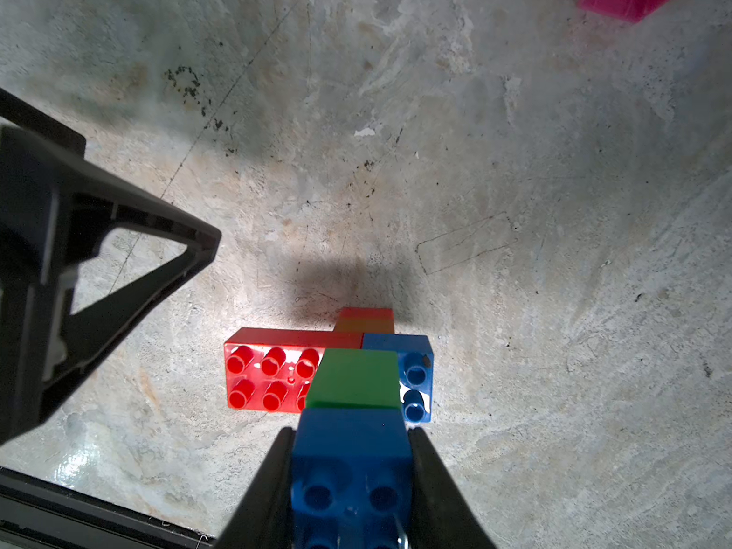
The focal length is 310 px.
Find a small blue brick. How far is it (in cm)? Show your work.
Position in the image: (350, 458)
Opposite edges: (291, 478), (411, 478)
Size in the image = 411 - 291 = 120 px
Physical size ≈ 2.8 cm
Depth = focal length × physical size / size in the image = 310 × 2.8 / 120 = 7.2 cm
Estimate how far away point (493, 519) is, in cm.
21.6
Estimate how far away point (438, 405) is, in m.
0.206
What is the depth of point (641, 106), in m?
0.172
